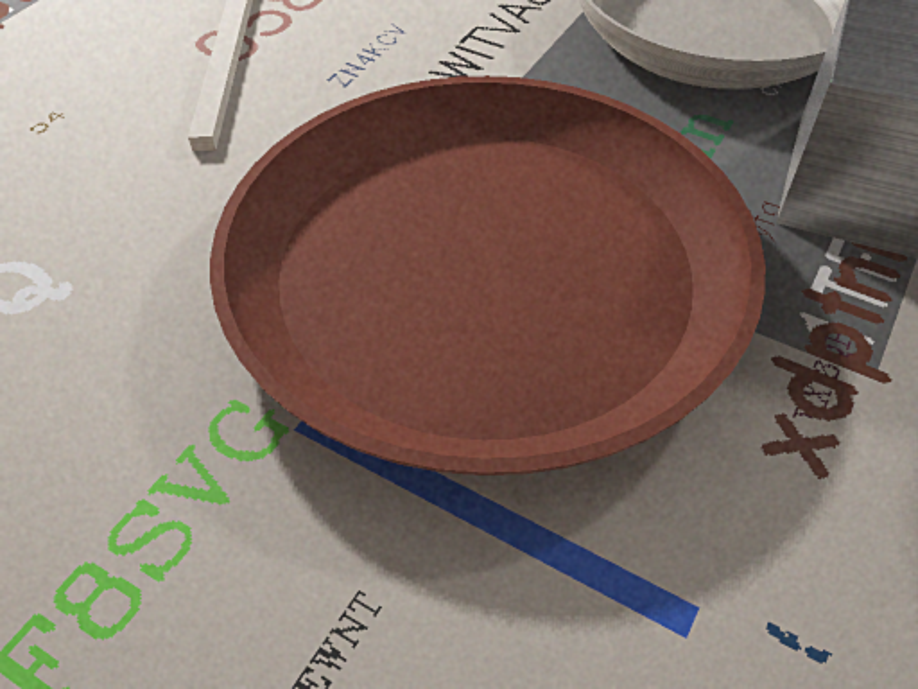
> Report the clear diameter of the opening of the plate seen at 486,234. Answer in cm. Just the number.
15
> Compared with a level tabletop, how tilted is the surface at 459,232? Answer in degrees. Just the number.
0
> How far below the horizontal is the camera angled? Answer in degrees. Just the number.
51
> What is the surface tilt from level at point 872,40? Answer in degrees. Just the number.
0
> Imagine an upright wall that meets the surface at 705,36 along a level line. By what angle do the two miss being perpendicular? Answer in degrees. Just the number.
0
